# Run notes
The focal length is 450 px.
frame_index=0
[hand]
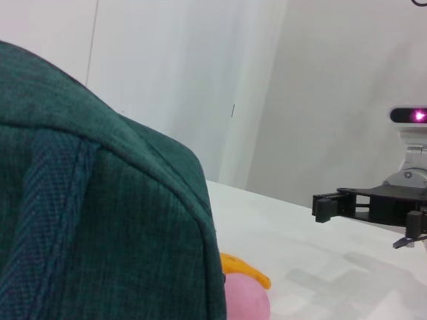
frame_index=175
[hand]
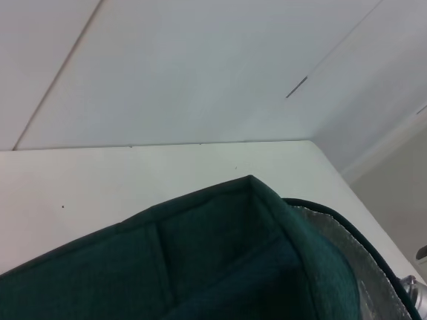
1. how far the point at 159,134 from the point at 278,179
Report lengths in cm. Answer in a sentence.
That's roughly 24.8 cm.
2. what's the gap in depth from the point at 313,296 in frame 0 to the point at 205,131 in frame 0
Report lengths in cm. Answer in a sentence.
It's 70.0 cm deeper.
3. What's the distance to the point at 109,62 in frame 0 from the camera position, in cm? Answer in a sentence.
The camera is 75.2 cm from the point at 109,62 in frame 0.
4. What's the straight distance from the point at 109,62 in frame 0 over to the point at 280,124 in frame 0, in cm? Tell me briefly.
roughly 89.9 cm
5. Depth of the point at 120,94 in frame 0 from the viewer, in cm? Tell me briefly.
Approximately 80.0 cm.
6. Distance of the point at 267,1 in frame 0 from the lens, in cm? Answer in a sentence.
It's 135.9 cm away.
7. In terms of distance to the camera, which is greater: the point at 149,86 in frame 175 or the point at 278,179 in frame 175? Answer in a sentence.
The point at 278,179 in frame 175 is more distant.
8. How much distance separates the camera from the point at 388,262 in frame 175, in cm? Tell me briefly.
Looks like 78.4 cm.
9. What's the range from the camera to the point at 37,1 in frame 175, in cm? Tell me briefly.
30.7 cm.
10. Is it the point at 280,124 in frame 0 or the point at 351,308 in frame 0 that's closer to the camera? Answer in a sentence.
The nearer one is the point at 351,308 in frame 0.
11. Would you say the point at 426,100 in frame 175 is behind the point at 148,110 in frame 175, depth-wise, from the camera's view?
Yep.
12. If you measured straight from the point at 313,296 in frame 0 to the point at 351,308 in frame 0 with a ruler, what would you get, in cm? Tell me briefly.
Best guess: 4.0 cm.
